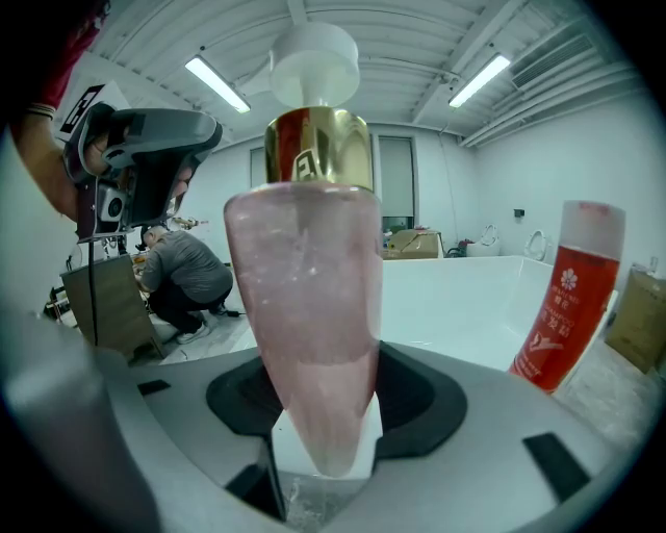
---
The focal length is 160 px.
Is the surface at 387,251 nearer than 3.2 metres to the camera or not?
Yes
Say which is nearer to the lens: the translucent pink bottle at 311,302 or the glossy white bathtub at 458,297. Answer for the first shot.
The translucent pink bottle
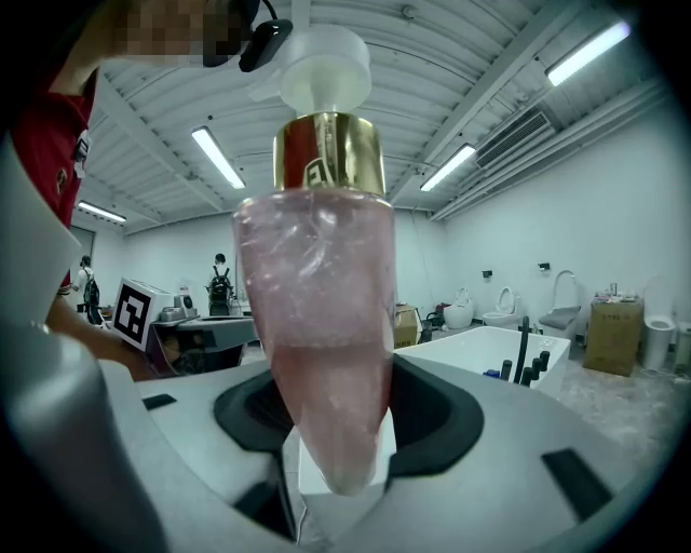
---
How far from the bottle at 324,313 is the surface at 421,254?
4.16 metres
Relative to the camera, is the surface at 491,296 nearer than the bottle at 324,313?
No
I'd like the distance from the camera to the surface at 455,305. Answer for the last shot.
3.15 metres
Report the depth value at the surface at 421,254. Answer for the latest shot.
3.76 metres
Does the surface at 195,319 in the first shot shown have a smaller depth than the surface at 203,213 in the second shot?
Yes
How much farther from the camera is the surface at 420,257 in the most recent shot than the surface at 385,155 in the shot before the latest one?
0.90 metres
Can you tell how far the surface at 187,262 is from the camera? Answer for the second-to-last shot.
0.89 metres
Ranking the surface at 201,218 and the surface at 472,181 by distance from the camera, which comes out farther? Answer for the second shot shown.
The surface at 201,218
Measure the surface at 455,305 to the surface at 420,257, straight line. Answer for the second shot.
1.36 metres
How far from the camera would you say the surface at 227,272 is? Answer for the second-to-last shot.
1.21 metres
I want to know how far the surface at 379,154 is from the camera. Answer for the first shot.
2.74 metres
